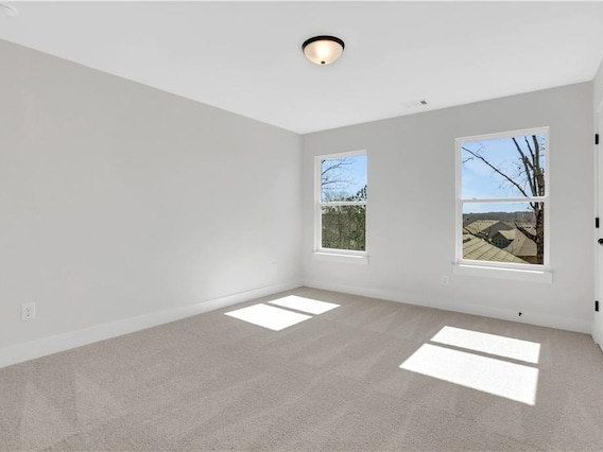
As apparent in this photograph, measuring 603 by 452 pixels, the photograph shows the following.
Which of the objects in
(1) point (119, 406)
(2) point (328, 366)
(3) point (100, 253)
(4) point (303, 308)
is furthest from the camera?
(4) point (303, 308)

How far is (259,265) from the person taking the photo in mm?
4852

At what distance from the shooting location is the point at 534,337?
3269 millimetres

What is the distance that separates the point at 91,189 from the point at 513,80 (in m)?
4.23

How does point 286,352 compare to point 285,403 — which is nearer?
point 285,403

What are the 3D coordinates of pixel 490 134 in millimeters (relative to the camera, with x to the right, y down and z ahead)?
(2208, -1071, 3961)

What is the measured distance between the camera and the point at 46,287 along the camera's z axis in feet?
9.24

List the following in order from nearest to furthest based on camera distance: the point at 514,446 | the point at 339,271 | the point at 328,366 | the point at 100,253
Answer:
the point at 514,446, the point at 328,366, the point at 100,253, the point at 339,271

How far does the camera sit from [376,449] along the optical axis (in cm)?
169

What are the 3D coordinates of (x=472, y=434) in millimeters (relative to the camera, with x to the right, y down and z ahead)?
(915, 1116, 1812)

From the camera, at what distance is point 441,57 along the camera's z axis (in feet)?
9.54

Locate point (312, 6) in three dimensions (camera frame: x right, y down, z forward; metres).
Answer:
(0.07, -1.43, 2.19)

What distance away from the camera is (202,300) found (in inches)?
160

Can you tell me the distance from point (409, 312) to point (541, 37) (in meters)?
2.95

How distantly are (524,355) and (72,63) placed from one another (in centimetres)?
466

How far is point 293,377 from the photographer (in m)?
2.45

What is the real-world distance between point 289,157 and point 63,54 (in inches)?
125

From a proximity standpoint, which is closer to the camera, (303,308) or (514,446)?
(514,446)

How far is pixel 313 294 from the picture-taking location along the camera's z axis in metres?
4.99

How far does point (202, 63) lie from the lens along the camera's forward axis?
2987mm

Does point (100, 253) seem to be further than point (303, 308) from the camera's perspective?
No

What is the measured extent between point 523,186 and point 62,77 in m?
4.78

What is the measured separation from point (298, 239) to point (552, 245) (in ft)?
11.0
